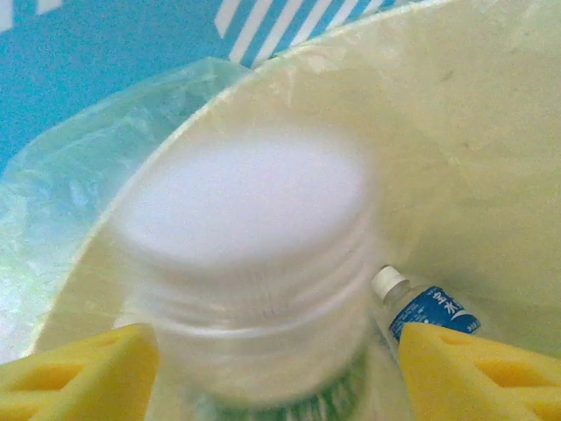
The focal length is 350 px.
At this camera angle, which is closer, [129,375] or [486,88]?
[129,375]

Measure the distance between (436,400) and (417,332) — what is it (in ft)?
0.048

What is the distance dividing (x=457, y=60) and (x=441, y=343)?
0.290ft

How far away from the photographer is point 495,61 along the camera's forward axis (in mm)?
110

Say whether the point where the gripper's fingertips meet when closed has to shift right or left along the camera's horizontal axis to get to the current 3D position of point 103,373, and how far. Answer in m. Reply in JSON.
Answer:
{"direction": "left", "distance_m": 0.034}

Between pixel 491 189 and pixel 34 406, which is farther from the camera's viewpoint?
pixel 491 189

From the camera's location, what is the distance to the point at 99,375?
0.065 m

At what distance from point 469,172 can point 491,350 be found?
0.117 meters

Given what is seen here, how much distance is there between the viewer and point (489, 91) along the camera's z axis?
0.121 m

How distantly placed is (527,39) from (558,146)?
0.186ft

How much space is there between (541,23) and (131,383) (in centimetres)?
14.6

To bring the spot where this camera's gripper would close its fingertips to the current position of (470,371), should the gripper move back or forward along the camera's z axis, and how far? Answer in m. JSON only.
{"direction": "back", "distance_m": 0.029}

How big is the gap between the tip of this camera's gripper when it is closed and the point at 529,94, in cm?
12.0

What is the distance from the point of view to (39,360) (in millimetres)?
70

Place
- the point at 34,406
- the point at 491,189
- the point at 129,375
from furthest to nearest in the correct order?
the point at 491,189 > the point at 129,375 > the point at 34,406

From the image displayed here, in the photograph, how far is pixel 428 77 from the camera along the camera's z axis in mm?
117

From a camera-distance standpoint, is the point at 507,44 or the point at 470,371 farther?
the point at 507,44

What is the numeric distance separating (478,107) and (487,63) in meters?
0.021

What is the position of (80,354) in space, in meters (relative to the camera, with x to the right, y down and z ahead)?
(-0.041, 0.030, 0.072)

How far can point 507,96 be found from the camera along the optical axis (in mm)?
122

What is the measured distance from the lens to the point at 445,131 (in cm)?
14.3

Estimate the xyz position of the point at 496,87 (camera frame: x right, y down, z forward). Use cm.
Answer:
(7.7, -4.3, 11.9)

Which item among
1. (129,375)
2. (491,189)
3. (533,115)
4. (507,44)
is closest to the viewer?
(129,375)

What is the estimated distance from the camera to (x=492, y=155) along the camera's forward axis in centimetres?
15.2

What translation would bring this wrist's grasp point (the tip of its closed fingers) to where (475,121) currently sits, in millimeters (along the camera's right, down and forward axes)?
(79, -71, 42)

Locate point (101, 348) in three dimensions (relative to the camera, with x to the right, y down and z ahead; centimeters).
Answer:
(-3.8, 3.0, 7.5)

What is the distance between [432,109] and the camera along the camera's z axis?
13.2 cm
